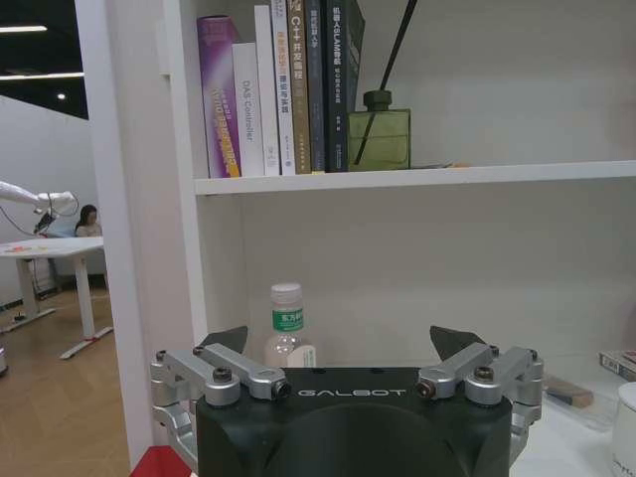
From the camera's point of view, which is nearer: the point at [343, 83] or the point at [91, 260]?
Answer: The point at [343, 83].
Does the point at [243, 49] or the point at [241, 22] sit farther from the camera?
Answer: The point at [241, 22].
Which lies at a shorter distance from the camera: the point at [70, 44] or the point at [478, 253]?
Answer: The point at [478, 253].
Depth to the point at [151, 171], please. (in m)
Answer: 0.708 m.
